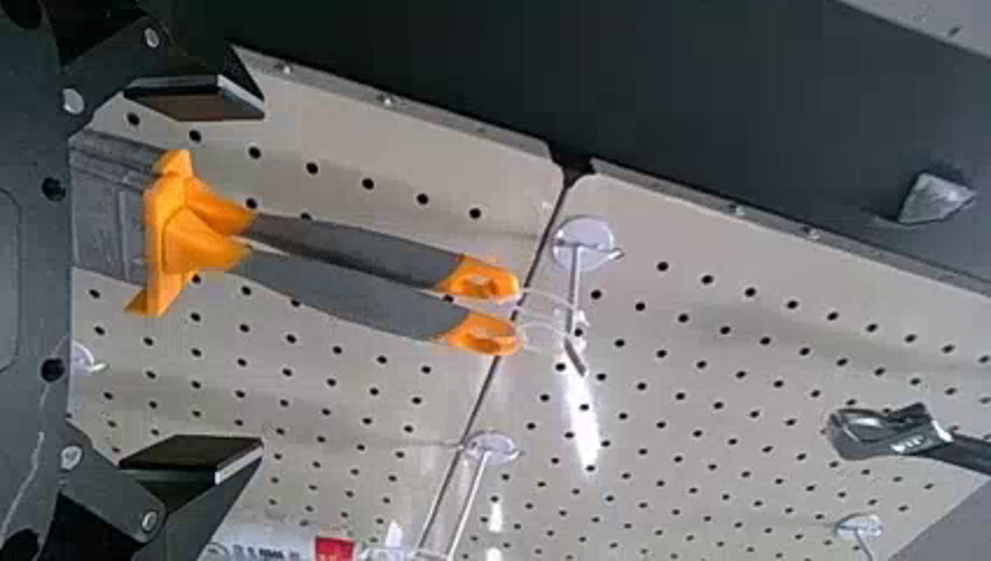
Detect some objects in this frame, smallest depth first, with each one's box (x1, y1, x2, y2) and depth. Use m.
- metal pegboard hook: [552, 217, 624, 376], 0.278 m
- metal pegboard hook: [446, 430, 521, 559], 0.369 m
- metal pegboard hook: [834, 514, 883, 561], 0.415 m

